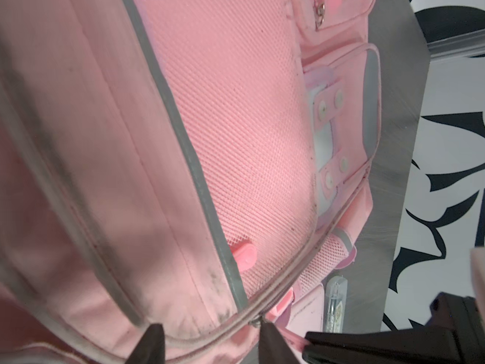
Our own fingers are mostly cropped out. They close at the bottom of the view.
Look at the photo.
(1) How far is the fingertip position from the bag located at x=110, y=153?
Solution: About 7.6 cm.
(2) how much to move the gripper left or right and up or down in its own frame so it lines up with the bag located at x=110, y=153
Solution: Left: 3.6 cm and up: 6.0 cm.
